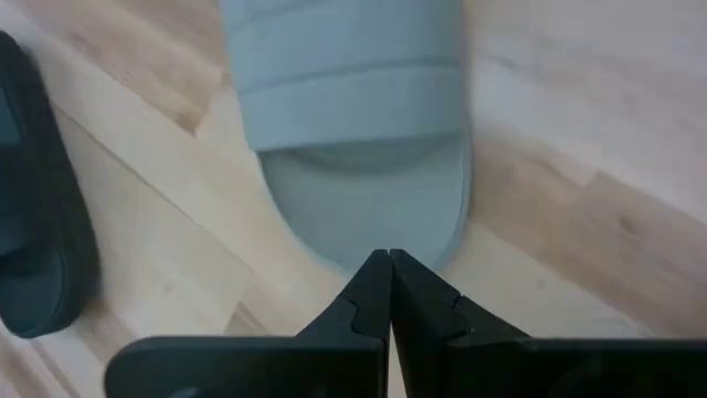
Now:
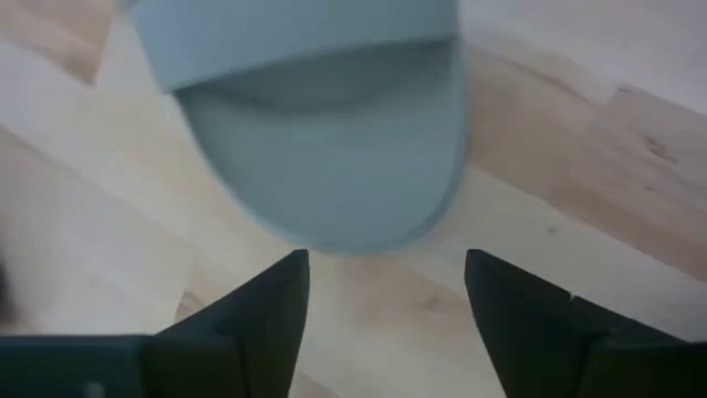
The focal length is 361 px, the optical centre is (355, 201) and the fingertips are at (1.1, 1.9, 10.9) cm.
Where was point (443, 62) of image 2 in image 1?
[454, 148]
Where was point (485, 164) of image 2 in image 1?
[489, 224]
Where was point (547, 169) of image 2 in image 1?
[538, 233]
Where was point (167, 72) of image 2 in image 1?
[258, 139]
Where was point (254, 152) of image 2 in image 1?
[309, 196]
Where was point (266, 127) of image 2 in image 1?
[321, 179]
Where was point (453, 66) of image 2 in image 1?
[460, 152]
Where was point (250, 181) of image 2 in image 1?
[304, 219]
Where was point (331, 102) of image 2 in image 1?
[371, 164]
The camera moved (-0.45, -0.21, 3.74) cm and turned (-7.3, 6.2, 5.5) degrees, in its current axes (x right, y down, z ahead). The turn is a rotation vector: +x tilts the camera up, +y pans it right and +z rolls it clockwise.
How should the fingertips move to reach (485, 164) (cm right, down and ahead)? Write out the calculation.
Same point in image 1: (489, 224)
Lens distortion: small
Without the rotation = (489, 224) rotated by (7.3, -6.2, -5.5) degrees = (446, 167)
Shift in x = 446 - 485 = -39 px
Pixels from centre = 446 - 355 = 91 px
Depth = (focal length * move right - pixels from centre * move ahead) / shift = (361 * (-0.45) - 91 * 3.74) / (-39) = (-162.45 - 340.34) / (-39) = -502.79 / (-39) = 12.9 cm
Right of the camera = (x - centre x) * depth / focal length = (485 - 355) * 12.9 / 361 = 4.6 cm
Down from the camera = (y - centre y) * depth / focal length = (164 - 201) * 12.9 / 361 = -1.3 cm
Offset = (right, down, depth) - fingertips = (4.6, -1.3, 12.9) - (1.1, 1.9, 10.9) = (3.5, -3.2, 2.0) cm
If I closed now, would that point be between the fingertips? no
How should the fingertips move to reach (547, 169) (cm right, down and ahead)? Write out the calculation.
Same point in image 1: (538, 233)
Lens distortion: small
Without the rotation = (538, 233) rotated by (7.3, -6.2, -5.5) degrees = (491, 171)
Shift in x = 491 - 547 = -56 px
Pixels from centre = 491 - 355 = 136 px
Depth = (focal length * move right - pixels from centre * move ahead) / shift = (361 * (-0.45) - 136 * 3.74) / (-56) = (-162.45 - 508.64) / (-56) = -671.09 / (-56) = 12.0 cm
Right of the camera = (x - centre x) * depth / focal length = (547 - 355) * 12.0 / 361 = 6.4 cm
Down from the camera = (y - centre y) * depth / focal length = (169 - 201) * 12.0 / 361 = -1.1 cm
Offset = (right, down, depth) - fingertips = (6.4, -1.1, 12.0) - (1.1, 1.9, 10.9) = (5.3, -3.0, 1.1) cm
If I closed now, would that point be between the fingertips? no
